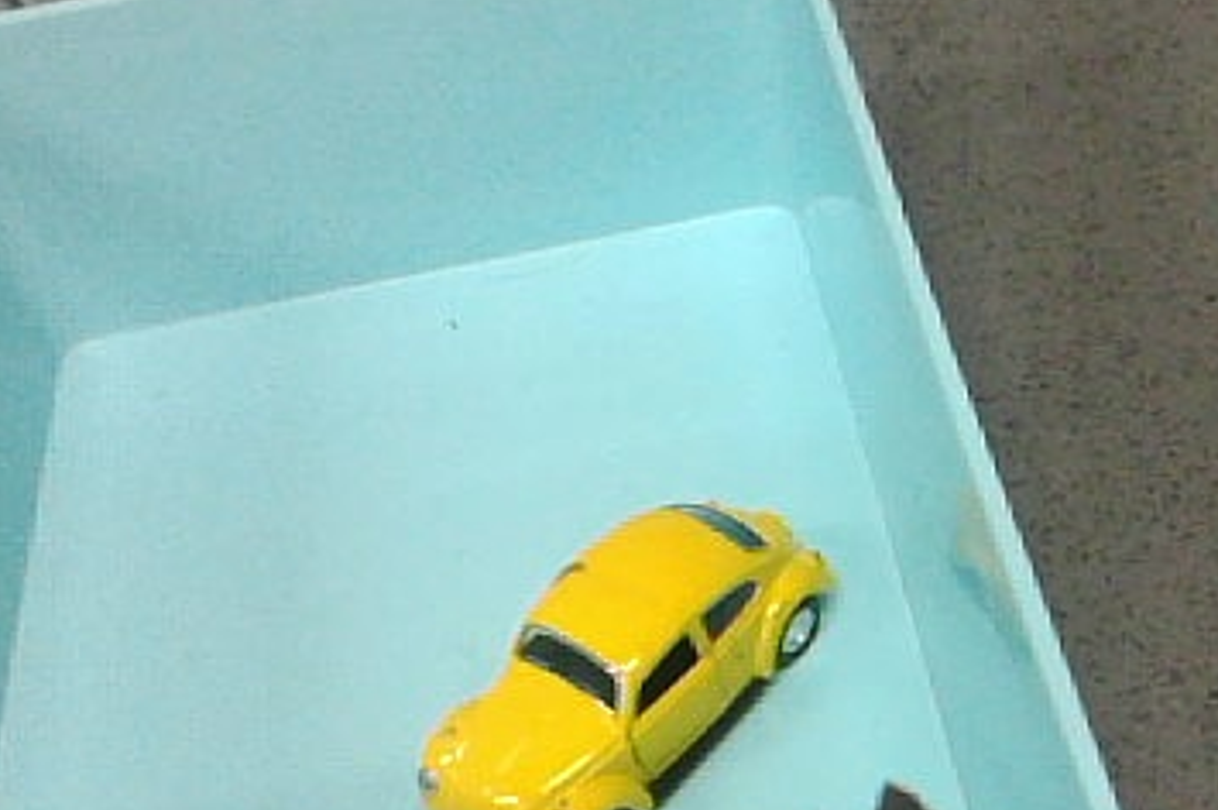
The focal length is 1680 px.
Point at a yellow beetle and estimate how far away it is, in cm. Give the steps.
Position in the image: (698, 598)
Edges: (538, 603), (690, 742)
Size in pixels = sqrt((690 - 538)^2 + (742 - 603)^2) = 206 px
Real size ≈ 4.5 cm
Depth = focal length * real size / size in pixels = 1680 * 4.5 / 206 = 36.7 cm
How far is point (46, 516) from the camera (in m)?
0.455
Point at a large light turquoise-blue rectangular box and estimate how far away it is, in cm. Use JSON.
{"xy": [224, 324], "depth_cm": 50.0}
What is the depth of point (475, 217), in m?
0.494
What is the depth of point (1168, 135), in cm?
52.3
